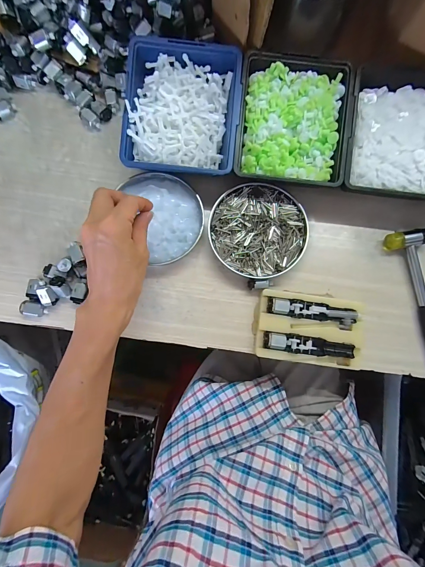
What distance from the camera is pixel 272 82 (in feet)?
1.175

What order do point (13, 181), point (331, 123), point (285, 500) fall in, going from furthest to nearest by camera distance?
point (13, 181), point (331, 123), point (285, 500)

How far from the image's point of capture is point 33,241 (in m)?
0.379

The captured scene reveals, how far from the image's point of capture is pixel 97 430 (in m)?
0.273

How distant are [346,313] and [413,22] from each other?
0.402m

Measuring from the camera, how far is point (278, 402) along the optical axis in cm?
40.8

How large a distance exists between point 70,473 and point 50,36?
53.5 cm

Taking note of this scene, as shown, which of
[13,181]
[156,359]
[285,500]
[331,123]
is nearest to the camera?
[285,500]

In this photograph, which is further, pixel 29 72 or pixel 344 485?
pixel 29 72

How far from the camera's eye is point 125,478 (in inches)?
26.11

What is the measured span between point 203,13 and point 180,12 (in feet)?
0.110

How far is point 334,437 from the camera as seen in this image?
1.300ft

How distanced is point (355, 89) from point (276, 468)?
493 millimetres

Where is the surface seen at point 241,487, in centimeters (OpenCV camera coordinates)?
(3.5, 24.6, 31.8)

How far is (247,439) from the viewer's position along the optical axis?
0.385 m

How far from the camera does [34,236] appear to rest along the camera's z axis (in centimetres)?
38.0

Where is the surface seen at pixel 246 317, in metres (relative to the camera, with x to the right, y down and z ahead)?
(0.048, 0.047, 0.371)

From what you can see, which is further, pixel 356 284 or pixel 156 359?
pixel 156 359

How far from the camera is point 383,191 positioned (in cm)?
35.3

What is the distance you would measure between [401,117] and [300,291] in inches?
10.34

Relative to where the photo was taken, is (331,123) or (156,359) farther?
(156,359)

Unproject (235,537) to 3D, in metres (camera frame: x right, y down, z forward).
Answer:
(0.021, 0.233, 0.241)

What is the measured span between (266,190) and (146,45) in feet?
0.782
